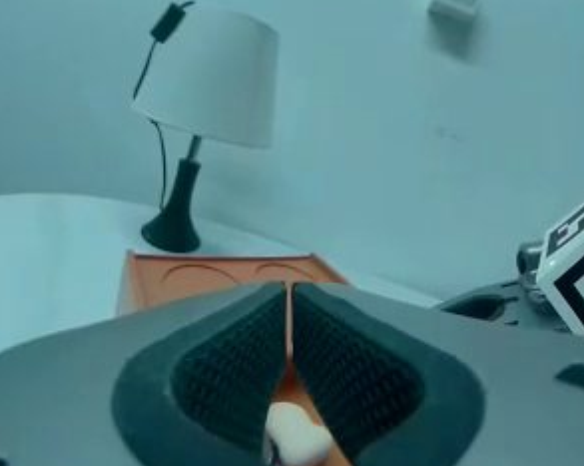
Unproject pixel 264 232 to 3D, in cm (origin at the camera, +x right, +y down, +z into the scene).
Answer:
(-5.7, -0.1, 63.1)

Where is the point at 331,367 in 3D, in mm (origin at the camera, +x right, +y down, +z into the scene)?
(13, 45, 102)

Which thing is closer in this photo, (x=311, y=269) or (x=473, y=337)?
(x=473, y=337)

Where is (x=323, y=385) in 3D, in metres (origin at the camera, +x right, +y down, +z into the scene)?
(0.011, 0.054, 0.108)

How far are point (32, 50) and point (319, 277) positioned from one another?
37.47 inches

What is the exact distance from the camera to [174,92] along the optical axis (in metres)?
0.321

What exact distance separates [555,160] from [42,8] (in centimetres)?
136.3

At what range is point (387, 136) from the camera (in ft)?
1.781

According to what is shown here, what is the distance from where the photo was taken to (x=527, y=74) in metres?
0.468

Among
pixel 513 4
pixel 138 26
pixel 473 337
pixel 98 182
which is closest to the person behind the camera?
pixel 473 337

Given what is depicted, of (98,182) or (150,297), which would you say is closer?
(150,297)

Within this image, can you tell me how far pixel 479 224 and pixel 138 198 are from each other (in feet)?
2.422

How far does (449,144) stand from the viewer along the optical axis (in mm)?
534

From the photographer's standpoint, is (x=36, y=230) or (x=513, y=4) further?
(x=513, y=4)

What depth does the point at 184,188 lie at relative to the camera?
458mm

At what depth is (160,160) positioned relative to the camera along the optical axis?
0.614 metres

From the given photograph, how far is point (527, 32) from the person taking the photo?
0.437m

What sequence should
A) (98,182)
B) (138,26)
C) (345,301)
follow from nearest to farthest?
(345,301) < (138,26) < (98,182)

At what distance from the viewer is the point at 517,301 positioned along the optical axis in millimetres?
202

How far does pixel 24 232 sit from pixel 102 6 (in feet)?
1.932

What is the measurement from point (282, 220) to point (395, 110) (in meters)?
0.314

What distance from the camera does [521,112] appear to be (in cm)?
49.5

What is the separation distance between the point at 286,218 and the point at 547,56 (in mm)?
657
